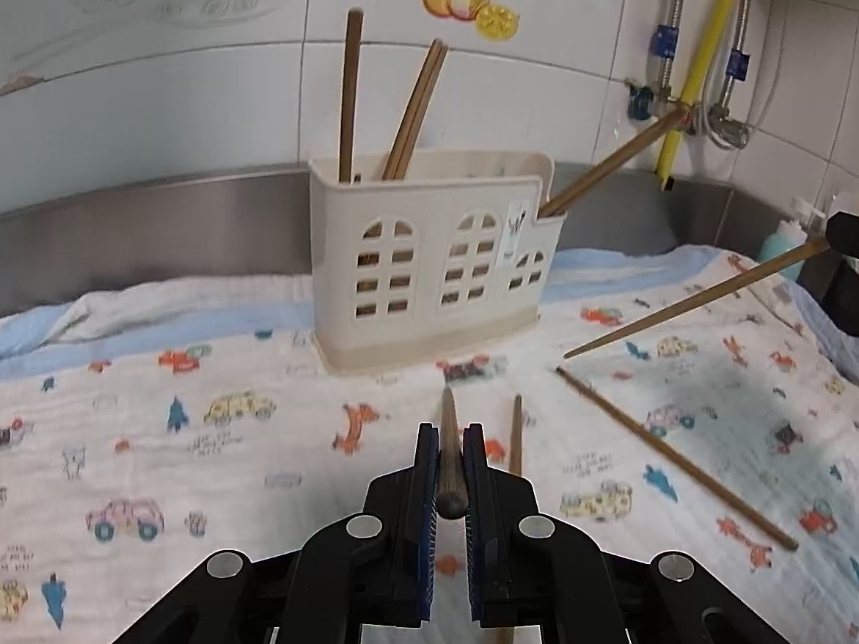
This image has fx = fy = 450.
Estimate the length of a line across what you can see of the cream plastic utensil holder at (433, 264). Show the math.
True span ≈ 15.5 cm
Opposite edges: (432, 151), (444, 355)
Span in the image = √((444 − 432)² + (355 − 151)²) = 204 px
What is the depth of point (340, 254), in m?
0.265
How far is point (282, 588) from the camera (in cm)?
6.4
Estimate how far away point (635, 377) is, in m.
0.358
